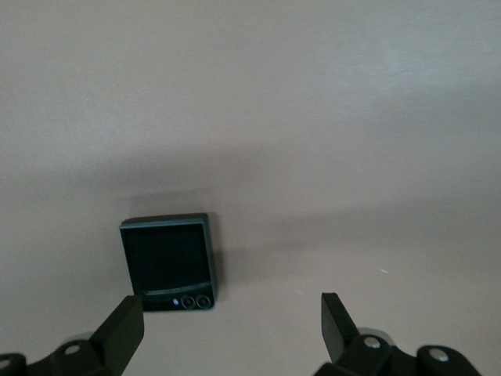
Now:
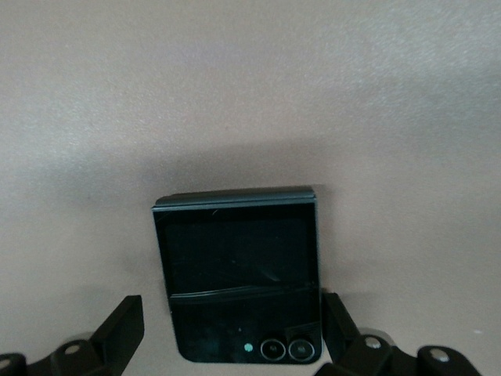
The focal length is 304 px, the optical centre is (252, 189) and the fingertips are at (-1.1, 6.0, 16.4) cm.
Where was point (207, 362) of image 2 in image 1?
[152, 310]
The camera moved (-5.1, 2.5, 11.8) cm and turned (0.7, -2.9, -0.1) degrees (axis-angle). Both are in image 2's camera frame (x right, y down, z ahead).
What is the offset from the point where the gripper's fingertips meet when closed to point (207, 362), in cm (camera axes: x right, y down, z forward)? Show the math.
Match in image 1: (152, 310)
Lens distortion: small
Corrected for the turn = (152, 310) rotated by (-0.7, 2.9, 0.1) degrees = (168, 312)
Shift in y = 312 - 362 = -50 px
Pixels from centre = 312 - 189 = 123 px
Depth = (focal length × move down - pixels from centre × move ahead) / shift = (304 × 2.5 - 123 × 11.8) / (-50) = (760 - 1451.4) / (-50) = -691.4 / (-50) = 13.8 cm
Right of the camera = (x - centre x) × depth / focal length = (207 - 252) × 13.8 / 304 = -2.0 cm
Down from the camera = (y - centre y) × depth / focal length = (362 - 189) × 13.8 / 304 = 7.9 cm
Offset = (right, down, depth) - fingertips = (-2.0, 7.9, 13.8) - (-1.1, 6.0, 16.4) = (-0.9, 1.9, -2.6) cm
Between the fingers? maybe
